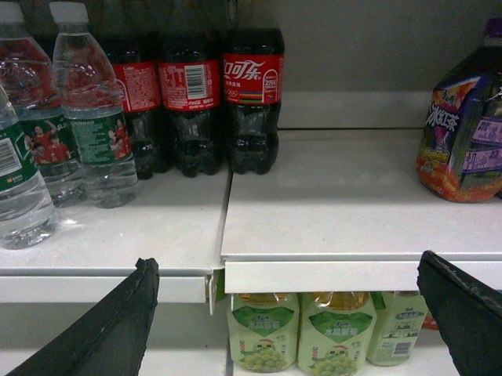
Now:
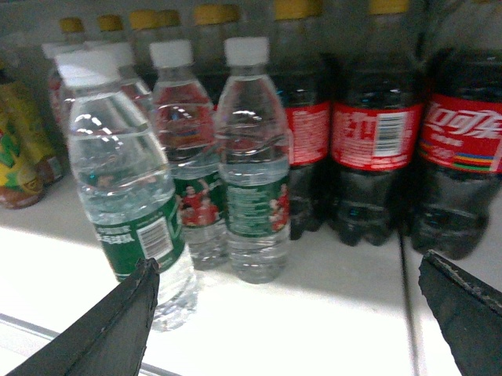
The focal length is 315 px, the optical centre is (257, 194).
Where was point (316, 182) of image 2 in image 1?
[155, 128]
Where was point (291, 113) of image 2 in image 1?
[121, 68]
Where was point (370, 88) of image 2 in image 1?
[178, 50]
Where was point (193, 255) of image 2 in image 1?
[51, 191]
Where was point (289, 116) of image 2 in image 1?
[120, 70]
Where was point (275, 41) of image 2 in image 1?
[102, 12]
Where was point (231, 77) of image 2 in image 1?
[59, 33]
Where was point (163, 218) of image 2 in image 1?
[8, 139]
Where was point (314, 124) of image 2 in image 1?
[142, 78]
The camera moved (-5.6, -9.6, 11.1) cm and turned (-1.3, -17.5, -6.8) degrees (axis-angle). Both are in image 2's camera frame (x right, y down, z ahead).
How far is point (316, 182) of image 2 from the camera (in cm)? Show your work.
Match in image 1: (155, 128)
Lens distortion: small
With the camera's turn undone = (155, 128) rotated by (1.3, 17.5, 6.8) degrees = (263, 118)
Disparity in y = 118 - 182 = -64 px
Pixels from centre = 118 - 194 = -76 px
Depth = (focal length * move down - pixels from centre * move ahead) / disparity = (315 * (-9.6) - (-76) * 11.1) / (-64) = (-3024 - (-843.6)) / (-64) = -2180.4 / (-64) = 34.1 cm
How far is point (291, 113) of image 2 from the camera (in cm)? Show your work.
Match in image 1: (121, 68)
Lens distortion: small
With the camera's turn undone = (121, 68) rotated by (1.3, 17.5, 6.8) degrees = (239, 60)
Disparity in y = 60 - 113 = -53 px
Pixels from centre = 60 - 194 = -134 px
Depth = (focal length * move down - pixels from centre * move ahead) / disparity = (315 * (-9.6) - (-134) * 11.1) / (-53) = (-3024 - (-1487.4)) / (-53) = -1536.6 / (-53) = 29.0 cm
